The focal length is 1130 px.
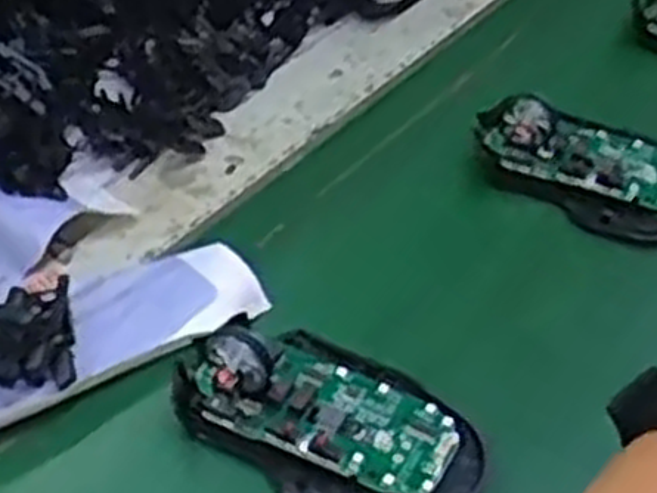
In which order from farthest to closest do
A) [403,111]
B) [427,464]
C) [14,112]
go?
[403,111], [14,112], [427,464]

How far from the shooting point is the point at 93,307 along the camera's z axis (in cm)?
45.5

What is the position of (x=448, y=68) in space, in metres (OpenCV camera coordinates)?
(0.063, -0.093, 0.615)

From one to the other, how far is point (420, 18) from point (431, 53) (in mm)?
22

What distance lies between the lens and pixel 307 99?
0.576 metres

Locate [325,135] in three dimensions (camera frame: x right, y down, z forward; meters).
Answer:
(-0.002, -0.054, 0.561)

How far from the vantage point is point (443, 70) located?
0.615 metres

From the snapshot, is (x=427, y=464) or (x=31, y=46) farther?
(x=31, y=46)

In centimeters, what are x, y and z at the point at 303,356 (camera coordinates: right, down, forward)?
(-1.0, 4.2, 43.5)

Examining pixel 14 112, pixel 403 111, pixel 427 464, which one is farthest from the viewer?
pixel 403 111

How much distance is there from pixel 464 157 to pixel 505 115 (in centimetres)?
2.7

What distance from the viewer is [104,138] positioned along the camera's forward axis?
0.533 m

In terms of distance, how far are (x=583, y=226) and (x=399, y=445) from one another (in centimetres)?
16.5

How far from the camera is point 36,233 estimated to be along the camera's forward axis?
18.09 inches

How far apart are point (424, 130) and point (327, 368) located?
0.569 ft

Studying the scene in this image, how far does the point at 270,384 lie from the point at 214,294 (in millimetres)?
51

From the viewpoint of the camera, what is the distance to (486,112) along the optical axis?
0.553m

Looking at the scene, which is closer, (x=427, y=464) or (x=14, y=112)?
(x=427, y=464)

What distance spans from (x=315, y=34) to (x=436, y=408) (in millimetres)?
267

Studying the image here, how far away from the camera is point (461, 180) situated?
0.541 metres

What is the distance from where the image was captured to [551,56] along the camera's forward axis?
0.629m

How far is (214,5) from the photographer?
62.3 centimetres
